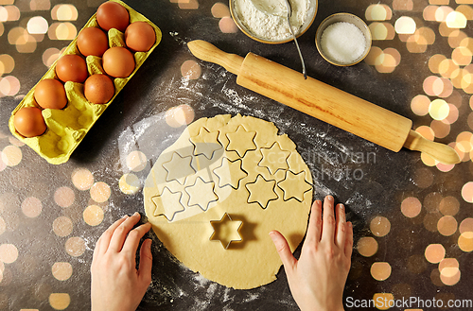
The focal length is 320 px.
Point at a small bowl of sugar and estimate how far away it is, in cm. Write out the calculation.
Pixel: (343, 39)
Edge pixels: (316, 34), (370, 44)
Apparent span = sqrt((370 - 316)^2 + (44 - 34)^2) = 55 px
Actual span ≈ 8.3 cm
Depth = focal length * actual span / apparent span = 320 * 8.3 / 55 = 48.3 cm
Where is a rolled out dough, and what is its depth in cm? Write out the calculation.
Pixel: (233, 190)
Edge pixels: (223, 285), (235, 116)
Apparent span = sqrt((235 - 223)^2 + (285 - 116)^2) = 169 px
Actual span ≈ 26.5 cm
Depth = focal length * actual span / apparent span = 320 * 26.5 / 169 = 50.2 cm
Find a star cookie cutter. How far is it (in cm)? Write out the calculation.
Pixel: (226, 231)
Edge pixels: (214, 230), (238, 232)
Apparent span = sqrt((238 - 214)^2 + (232 - 230)^2) = 24 px
Actual span ≈ 3.8 cm
Depth = focal length * actual span / apparent span = 320 * 3.8 / 24 = 50.7 cm
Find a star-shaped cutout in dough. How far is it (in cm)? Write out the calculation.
Pixel: (294, 185)
Edge pixels: (283, 191), (305, 181)
Apparent span = sqrt((305 - 283)^2 + (191 - 181)^2) = 24 px
Actual span ≈ 3.8 cm
Depth = focal length * actual span / apparent span = 320 * 3.8 / 24 = 50.7 cm
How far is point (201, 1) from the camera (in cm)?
51.6
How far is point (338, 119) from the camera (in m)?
0.464
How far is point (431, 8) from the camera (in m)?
0.517
